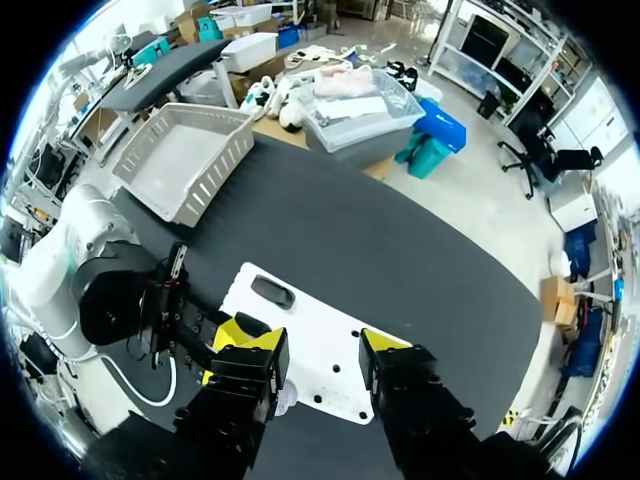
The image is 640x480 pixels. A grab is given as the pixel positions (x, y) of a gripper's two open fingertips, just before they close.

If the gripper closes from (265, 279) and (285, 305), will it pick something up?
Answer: No

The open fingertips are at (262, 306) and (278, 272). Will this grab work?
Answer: Yes

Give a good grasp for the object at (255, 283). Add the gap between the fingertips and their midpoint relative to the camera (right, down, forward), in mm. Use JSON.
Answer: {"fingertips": [[267, 307], [282, 277]], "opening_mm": 50, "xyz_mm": [-72, 60, 298]}

